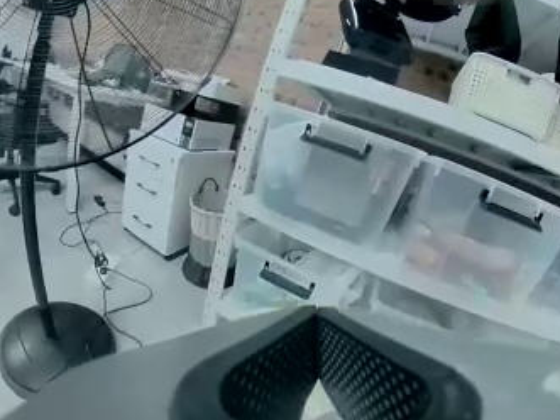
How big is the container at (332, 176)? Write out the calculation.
True size ≈ 36.8 cm
Edges: (262, 152), (396, 199)
Size in pixels = sqrt((396 - 262)^2 + (199 - 152)^2) = 142 px
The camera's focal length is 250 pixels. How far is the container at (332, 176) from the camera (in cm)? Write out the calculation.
Distance from the camera = focal length * true size / size in pixels = 250 * 36.8 / 142 = 64.8 cm
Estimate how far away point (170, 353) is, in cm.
6.4
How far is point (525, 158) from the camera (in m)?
0.515
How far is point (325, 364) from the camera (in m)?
0.094
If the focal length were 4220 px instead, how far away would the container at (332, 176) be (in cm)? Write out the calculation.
Distance from the camera = focal length * true size / size in pixels = 4220 * 36.8 / 142 = 1093.6 cm
